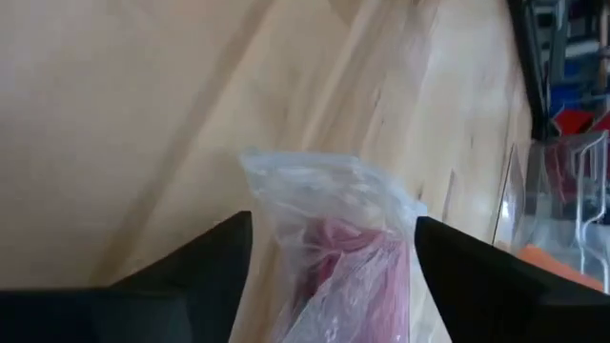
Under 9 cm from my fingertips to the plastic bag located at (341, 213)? yes
